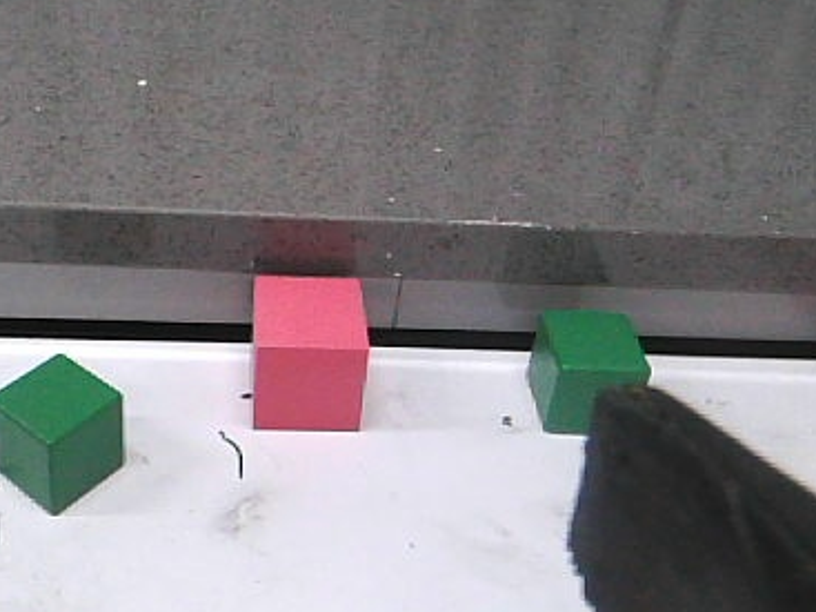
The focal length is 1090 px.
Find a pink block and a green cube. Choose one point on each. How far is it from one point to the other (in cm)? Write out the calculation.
Pink block: pixel (312, 330), depth ≈ 57.4 cm
Green cube: pixel (54, 419), depth ≈ 52.7 cm
Offset across the image ≈ 13.2 cm
Depth offset = 57.4 − 52.7 = 4.7 cm
Distance = √(offset across the image² + depth offset²) = √(13.2² + 4.7²) = 14.0 cm
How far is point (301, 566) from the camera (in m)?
0.522
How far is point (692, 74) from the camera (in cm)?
77.6
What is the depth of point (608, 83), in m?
0.759
